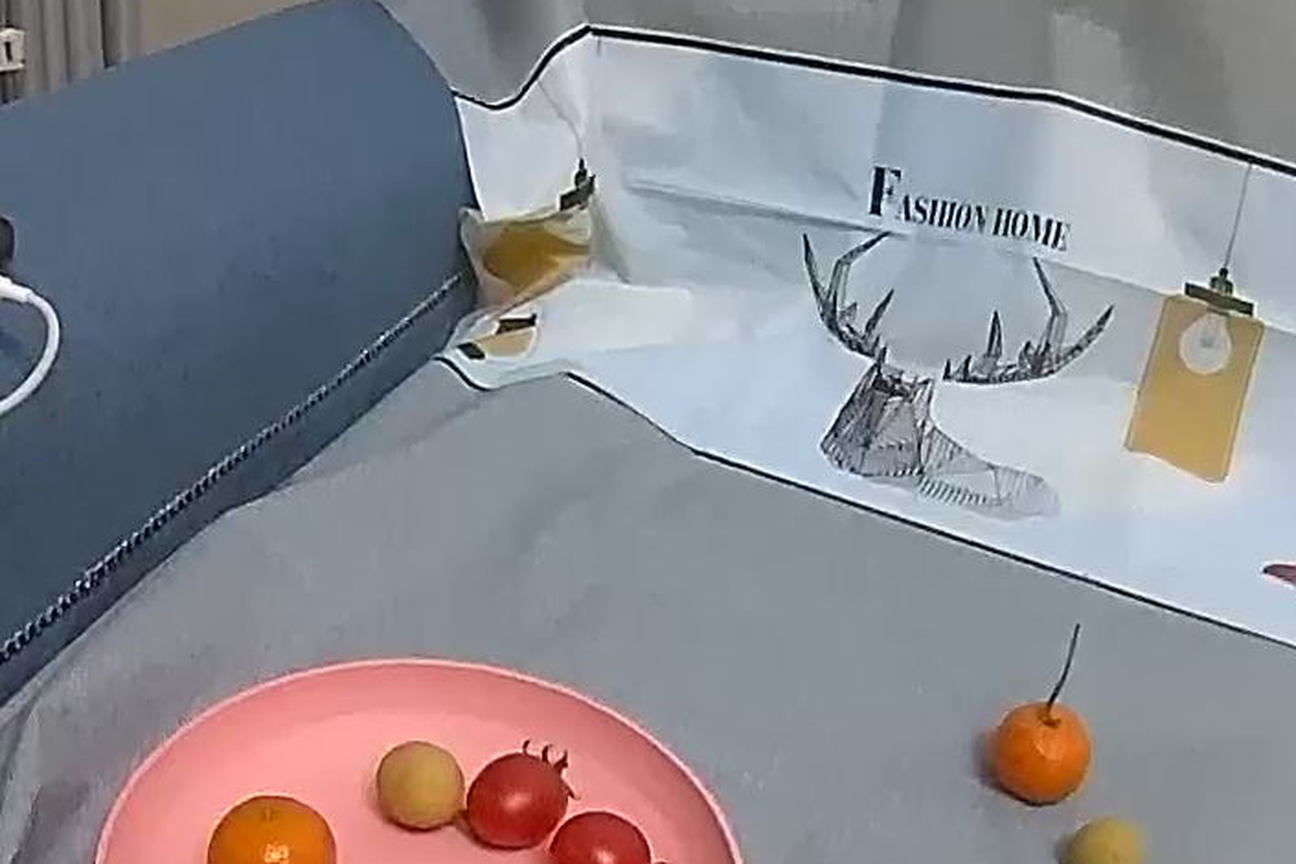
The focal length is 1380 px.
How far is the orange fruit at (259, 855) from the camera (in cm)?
42.8
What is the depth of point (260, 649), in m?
0.508
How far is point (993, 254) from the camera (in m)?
0.744
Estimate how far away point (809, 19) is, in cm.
73.7
